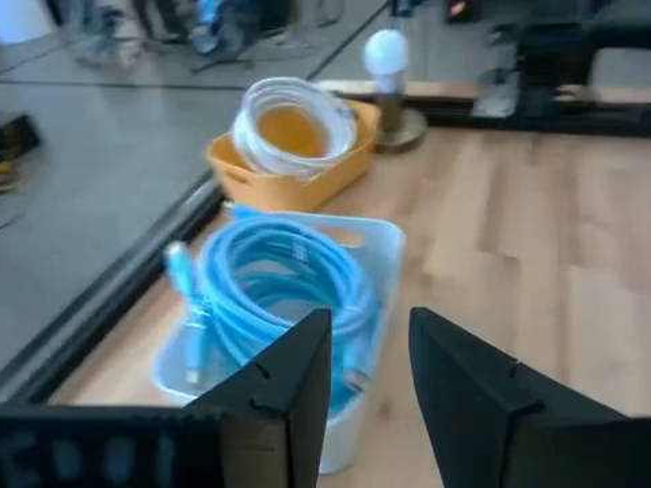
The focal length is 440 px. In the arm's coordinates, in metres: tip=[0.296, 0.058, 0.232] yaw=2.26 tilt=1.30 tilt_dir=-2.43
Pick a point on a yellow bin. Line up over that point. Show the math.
Yellow bin: at (269, 191)
Spot straight below the gripper: below the picture
Gap right in the picture ≈ -0.087 m
Gap up in the picture ≈ 0.366 m
Picture right, in the arm's axes = (cos(yaw), sin(yaw)) = (cos(2.26), sin(2.26)) = (-0.636, 0.772)
Picture up, in the arm's axes = (-sin(yaw), cos(yaw)) = (-0.772, -0.636)
Move = gap right · picture right + gap up · picture up = -0.087 · (-0.636, 0.772) + 0.366 · (-0.772, -0.636) = (-0.227, -0.300) m
Target = tip + move = (0.296, 0.058) + (-0.227, -0.300) = (0.069, -0.242) m
Distance to move = √((-0.227)² + (-0.300)²) = 0.376 m
Lined up before moving (within 0.02 m)? 0.376 ≥ 0.02, so no
